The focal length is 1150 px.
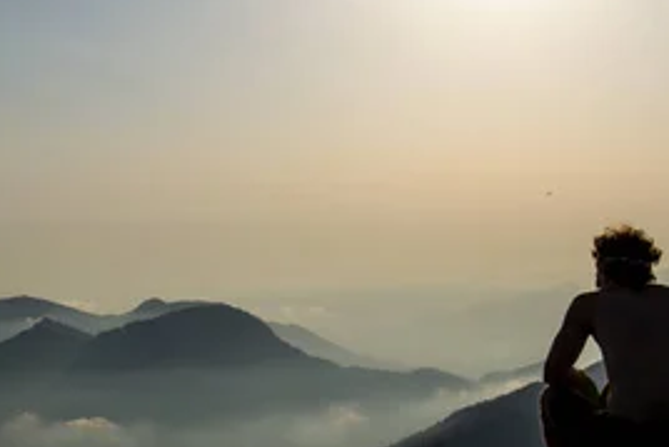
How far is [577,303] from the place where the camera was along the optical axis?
776 cm

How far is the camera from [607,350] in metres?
7.67

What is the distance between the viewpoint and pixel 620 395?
7665mm

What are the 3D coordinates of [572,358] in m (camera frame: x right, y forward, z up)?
(1.66, 7.91, -0.94)

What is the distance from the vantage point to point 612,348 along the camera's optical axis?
7.62 meters

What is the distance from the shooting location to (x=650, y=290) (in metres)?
7.65

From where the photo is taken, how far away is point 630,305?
755cm

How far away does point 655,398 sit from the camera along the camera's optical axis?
754 centimetres

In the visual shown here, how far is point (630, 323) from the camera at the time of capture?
7517 millimetres

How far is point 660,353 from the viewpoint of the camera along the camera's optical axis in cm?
753
